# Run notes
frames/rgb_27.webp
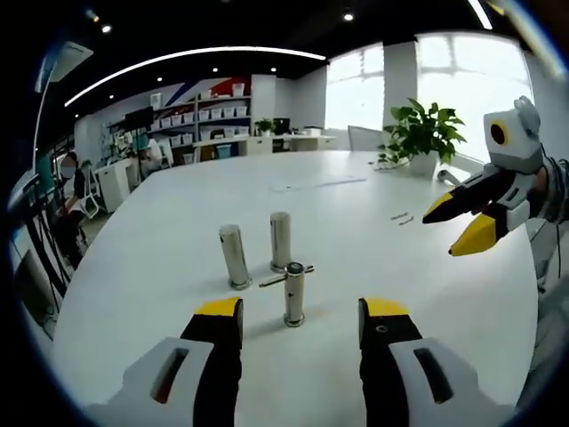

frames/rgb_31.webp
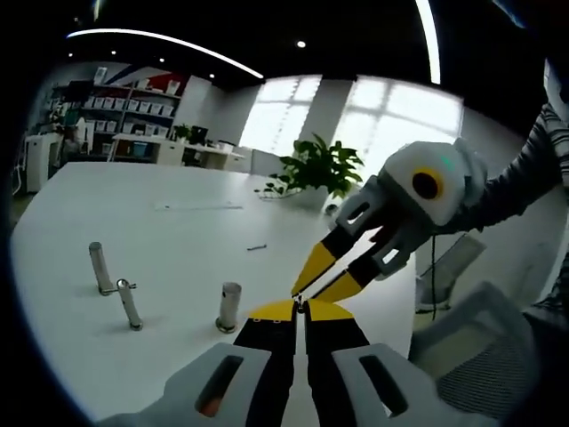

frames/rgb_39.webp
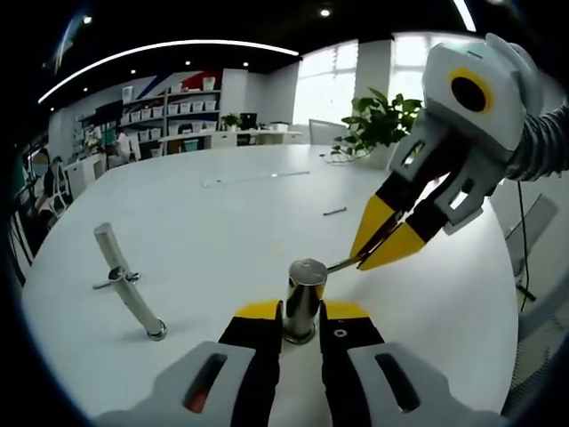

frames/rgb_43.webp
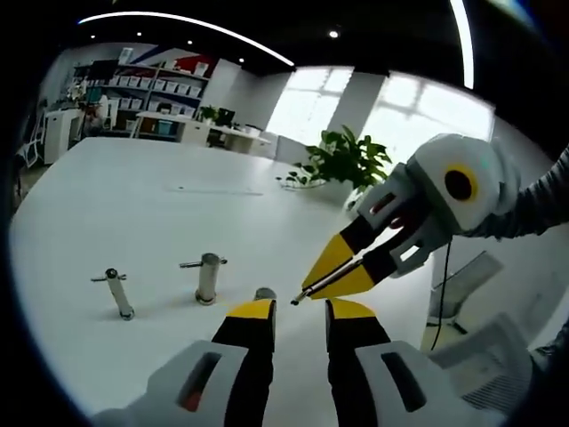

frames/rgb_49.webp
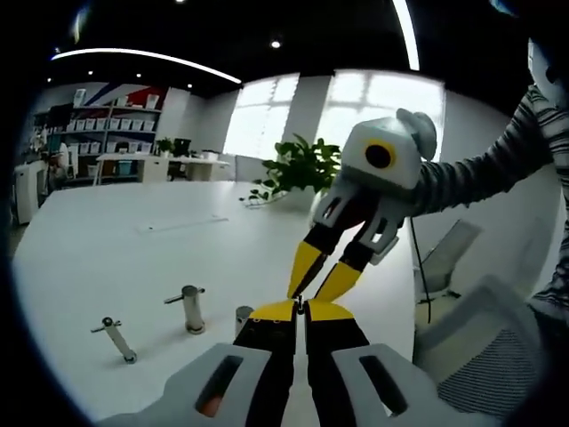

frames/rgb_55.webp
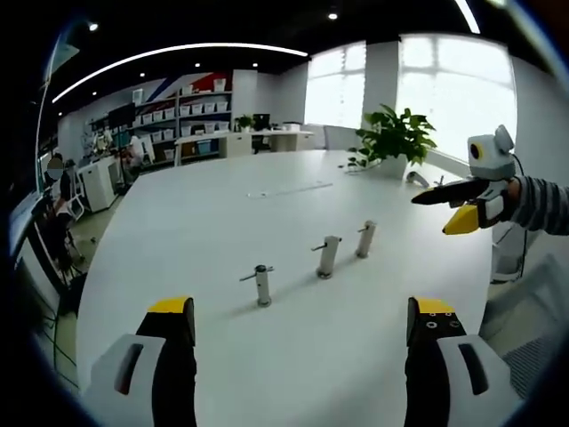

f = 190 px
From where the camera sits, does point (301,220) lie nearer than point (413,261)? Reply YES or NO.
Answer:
NO
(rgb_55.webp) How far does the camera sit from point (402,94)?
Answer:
1.98 m
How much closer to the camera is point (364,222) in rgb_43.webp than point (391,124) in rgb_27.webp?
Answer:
2.25 m
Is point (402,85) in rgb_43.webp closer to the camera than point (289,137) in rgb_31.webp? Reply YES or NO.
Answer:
YES
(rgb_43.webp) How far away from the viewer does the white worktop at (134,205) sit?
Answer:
0.26 m
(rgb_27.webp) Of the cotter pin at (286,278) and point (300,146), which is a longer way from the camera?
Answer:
point (300,146)
